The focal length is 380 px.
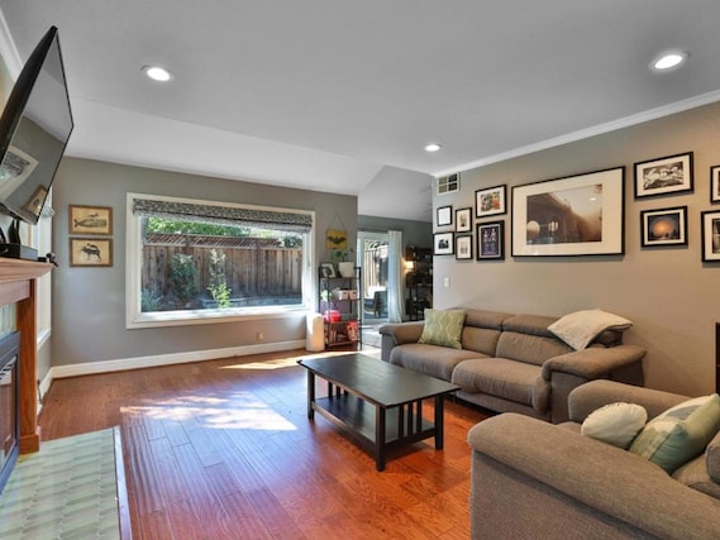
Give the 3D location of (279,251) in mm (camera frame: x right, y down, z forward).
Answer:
(-1206, -282, 5683)

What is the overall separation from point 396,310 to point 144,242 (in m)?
5.21

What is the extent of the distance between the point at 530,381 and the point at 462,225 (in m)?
2.08

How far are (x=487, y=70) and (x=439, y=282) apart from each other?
9.12 feet

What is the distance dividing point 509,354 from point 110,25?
354cm

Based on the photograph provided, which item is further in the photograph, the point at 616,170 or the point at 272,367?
the point at 272,367

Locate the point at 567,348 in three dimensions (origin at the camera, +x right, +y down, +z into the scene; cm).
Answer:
(166, 63, 303)

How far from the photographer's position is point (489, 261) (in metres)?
4.05

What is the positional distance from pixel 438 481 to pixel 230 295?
3.93 metres

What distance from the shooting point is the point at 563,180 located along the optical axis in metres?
3.38

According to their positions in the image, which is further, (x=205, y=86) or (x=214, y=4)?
(x=205, y=86)

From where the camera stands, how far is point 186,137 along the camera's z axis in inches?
162

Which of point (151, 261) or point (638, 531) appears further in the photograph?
point (151, 261)

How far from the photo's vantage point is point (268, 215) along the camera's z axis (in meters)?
5.34

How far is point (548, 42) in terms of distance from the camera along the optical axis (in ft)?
6.38

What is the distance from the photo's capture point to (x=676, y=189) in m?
2.71

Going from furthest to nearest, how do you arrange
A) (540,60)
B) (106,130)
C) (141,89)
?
1. (106,130)
2. (141,89)
3. (540,60)

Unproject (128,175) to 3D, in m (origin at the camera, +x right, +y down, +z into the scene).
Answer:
(-2.68, -1.10, 4.43)

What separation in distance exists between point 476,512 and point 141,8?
256 centimetres

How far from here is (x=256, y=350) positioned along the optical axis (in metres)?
5.28

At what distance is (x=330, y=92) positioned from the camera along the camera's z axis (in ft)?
8.34

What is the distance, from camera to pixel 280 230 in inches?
220

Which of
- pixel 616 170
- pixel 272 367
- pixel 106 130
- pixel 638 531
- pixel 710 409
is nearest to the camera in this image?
pixel 638 531
